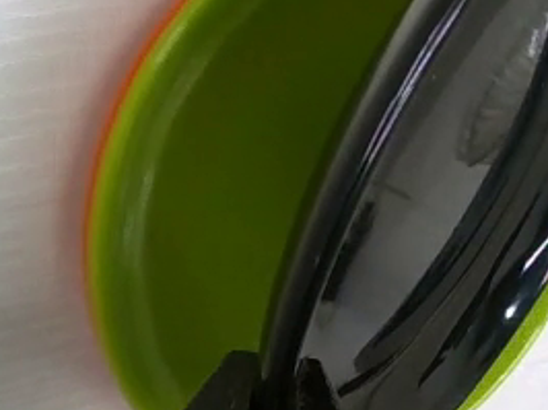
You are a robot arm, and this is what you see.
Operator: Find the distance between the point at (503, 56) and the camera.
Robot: 158 mm
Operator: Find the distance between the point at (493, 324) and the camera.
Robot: 201 mm
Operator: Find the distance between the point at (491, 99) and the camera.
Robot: 164 mm
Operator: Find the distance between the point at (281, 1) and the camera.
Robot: 175 mm
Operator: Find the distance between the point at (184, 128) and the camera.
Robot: 175 mm
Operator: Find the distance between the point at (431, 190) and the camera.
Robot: 163 mm
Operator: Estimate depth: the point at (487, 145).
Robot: 172 mm
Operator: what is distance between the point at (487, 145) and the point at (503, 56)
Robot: 21 mm
